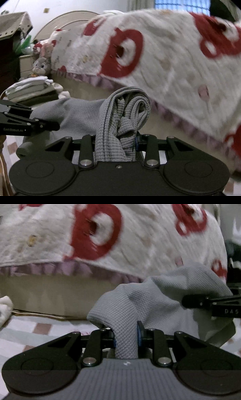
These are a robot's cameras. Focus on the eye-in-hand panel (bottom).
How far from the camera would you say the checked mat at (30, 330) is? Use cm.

40 cm

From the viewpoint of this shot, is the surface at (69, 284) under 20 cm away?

Nope

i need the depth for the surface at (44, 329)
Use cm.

42 cm

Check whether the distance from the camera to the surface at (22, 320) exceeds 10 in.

Yep

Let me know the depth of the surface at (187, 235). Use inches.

16 in

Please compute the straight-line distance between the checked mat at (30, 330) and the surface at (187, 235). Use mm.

718 mm

